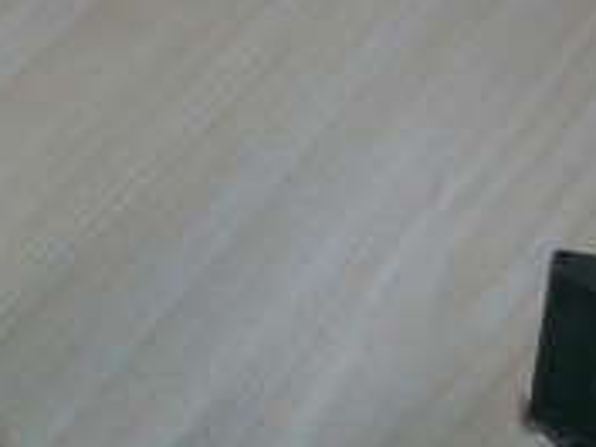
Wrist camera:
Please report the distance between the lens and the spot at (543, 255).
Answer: 150 millimeters
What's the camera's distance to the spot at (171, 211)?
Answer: 162 millimeters
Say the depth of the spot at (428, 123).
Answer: 169 millimeters
